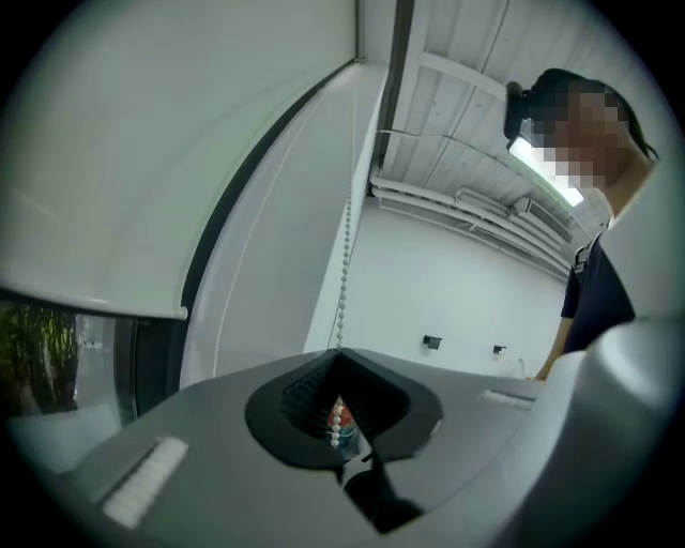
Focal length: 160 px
Estimate the extra distance from the camera to point (x=223, y=206) compared with point (x=249, y=333). I need it in meters. Roughly is fine.
0.04
Estimate the extra distance from the camera to point (x=477, y=264) compared with point (x=272, y=191). I need it in meters. Roughly is fine.
1.53
Estimate the extra distance from the camera to point (x=383, y=212) compared with point (x=345, y=362). I need it in meters. Roughly is fine.
1.92
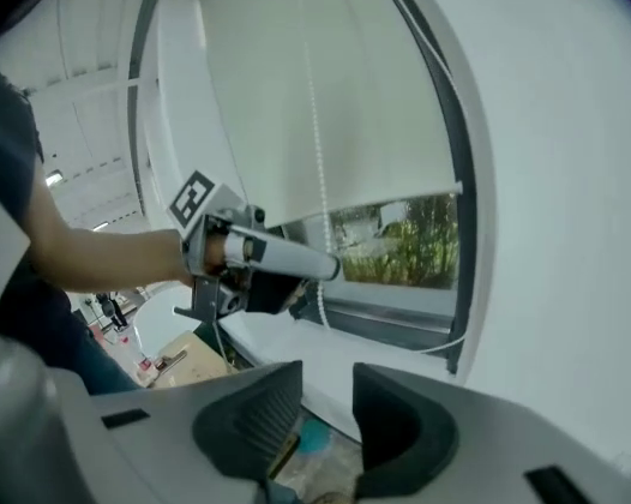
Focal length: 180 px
Estimate the extra distance from the camera to point (x=296, y=328) compared with point (x=326, y=375). I need it in meters. Roughly is fine.
0.30
Estimate the extra distance from the camera to point (x=260, y=203) compared with point (x=322, y=119). I need it in meters. Roughly is fine.
0.29
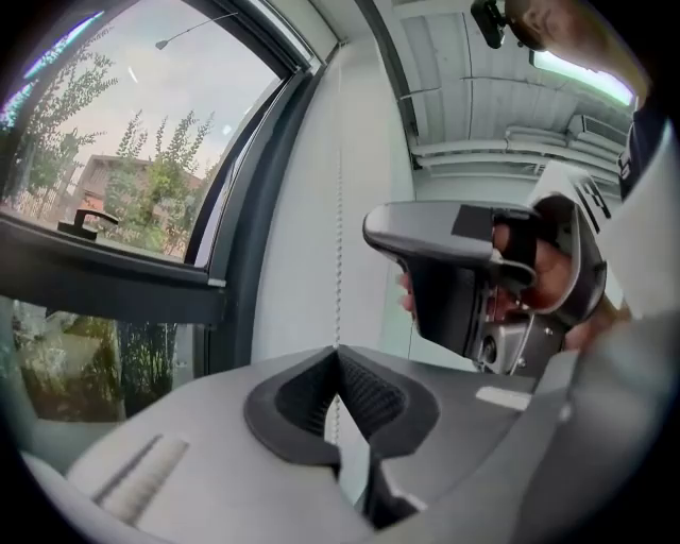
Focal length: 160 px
Estimate the extra distance from the camera to point (x=455, y=357) compared with point (x=420, y=219). I need it in meters. Roughly is fine.
1.04
Estimate the extra distance from the camera to point (x=341, y=339) compared with point (x=460, y=311). I need it in meters. Roughly is fine.
0.08
